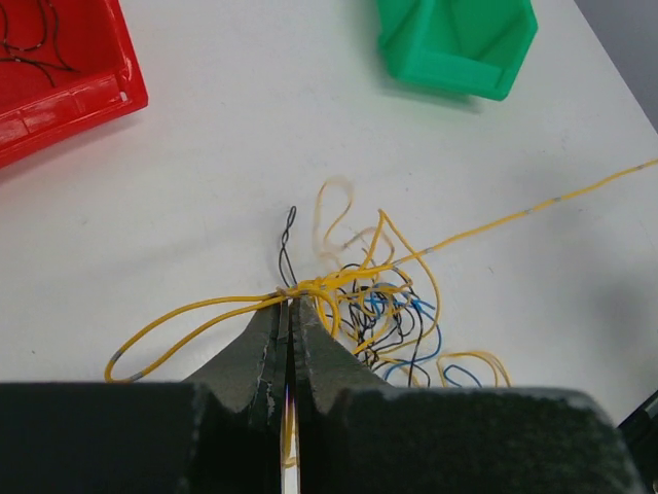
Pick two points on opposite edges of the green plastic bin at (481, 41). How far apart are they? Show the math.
Real span: about 13.0 cm
Edges: (381, 49), (527, 49)
Span in the image = 527 - 381 = 146 px
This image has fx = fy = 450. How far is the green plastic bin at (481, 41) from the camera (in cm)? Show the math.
Depth = focal length * real span / span in the image = 450 * 13.0 / 146 = 40.1 cm
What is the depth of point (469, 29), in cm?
45.6
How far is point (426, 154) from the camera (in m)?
0.405
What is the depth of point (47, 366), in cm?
24.9
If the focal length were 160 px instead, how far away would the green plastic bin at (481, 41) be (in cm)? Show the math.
Depth = focal length * real span / span in the image = 160 * 13.0 / 146 = 14.2 cm
